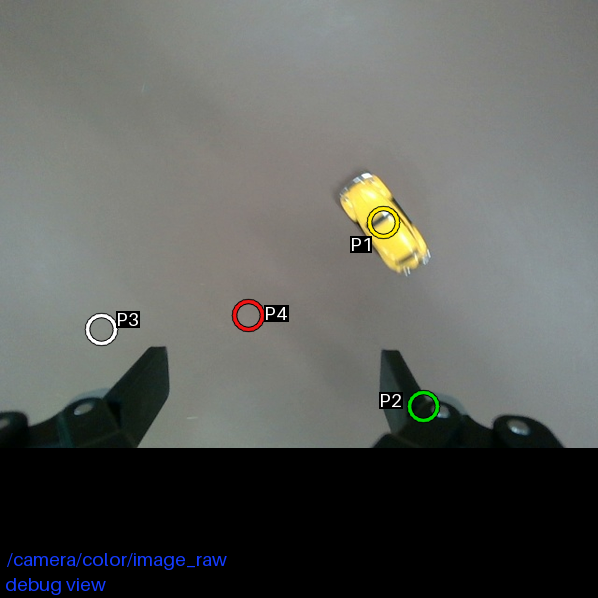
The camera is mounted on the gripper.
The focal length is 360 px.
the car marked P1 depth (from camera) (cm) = 34.5
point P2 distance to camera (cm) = 10.8
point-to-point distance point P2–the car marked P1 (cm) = 24.8
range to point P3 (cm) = 44.8
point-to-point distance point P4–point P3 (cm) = 19.1
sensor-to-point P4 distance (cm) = 42.4
